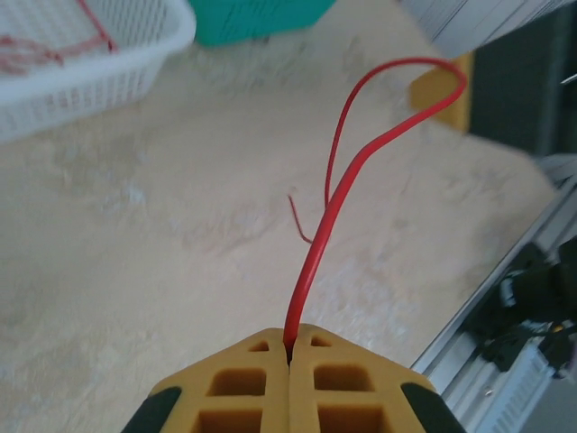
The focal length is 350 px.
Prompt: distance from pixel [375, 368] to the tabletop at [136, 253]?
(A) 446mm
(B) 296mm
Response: (B) 296mm

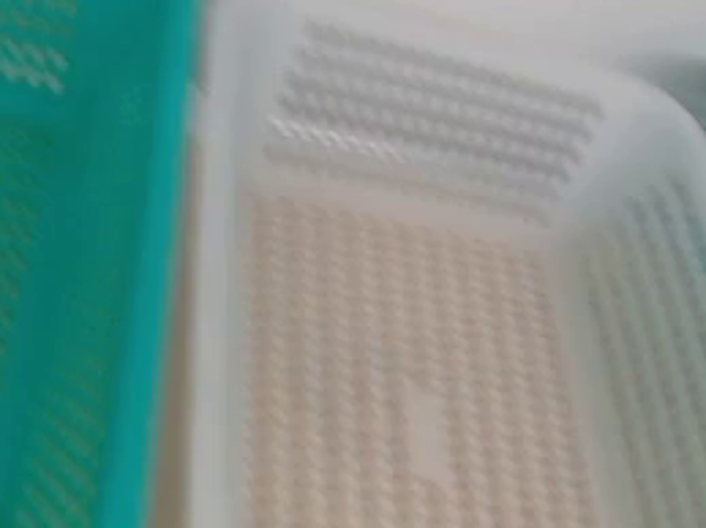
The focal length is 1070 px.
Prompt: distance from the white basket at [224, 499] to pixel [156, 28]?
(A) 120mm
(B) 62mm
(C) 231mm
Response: (C) 231mm

